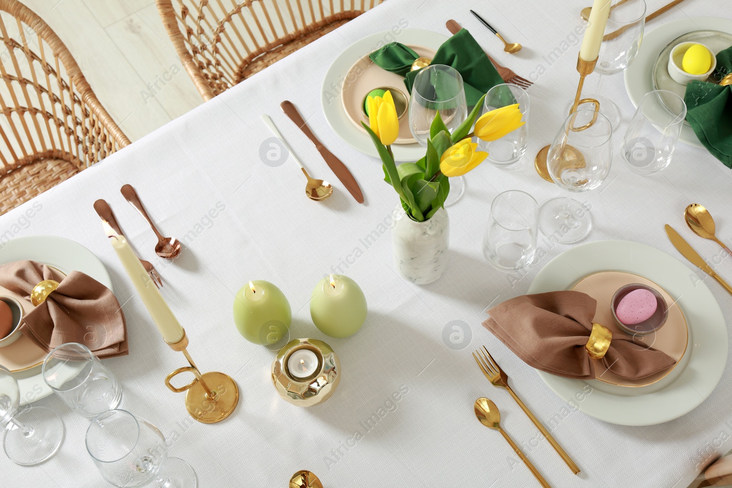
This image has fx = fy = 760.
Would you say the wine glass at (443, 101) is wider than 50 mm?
yes
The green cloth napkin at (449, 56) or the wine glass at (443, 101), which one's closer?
the wine glass
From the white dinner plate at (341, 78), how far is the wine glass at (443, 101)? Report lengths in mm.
283 mm
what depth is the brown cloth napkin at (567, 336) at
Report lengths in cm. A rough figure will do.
100 cm
